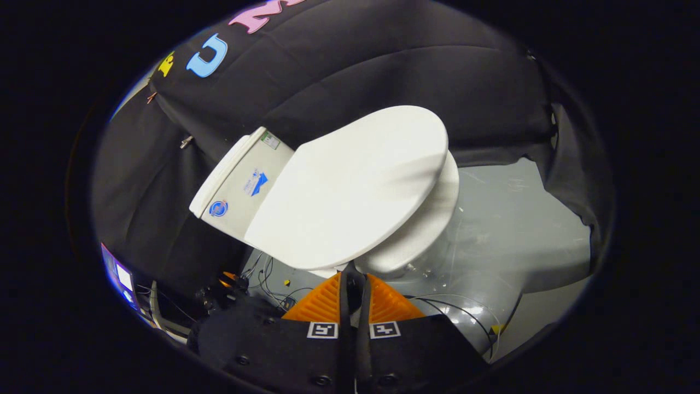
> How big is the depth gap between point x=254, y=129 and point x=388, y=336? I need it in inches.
~27.8 in
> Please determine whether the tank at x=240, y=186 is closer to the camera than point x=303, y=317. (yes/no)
No
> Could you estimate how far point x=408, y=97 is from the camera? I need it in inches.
~19.3 in
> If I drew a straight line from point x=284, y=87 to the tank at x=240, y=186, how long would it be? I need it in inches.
~19.0 in
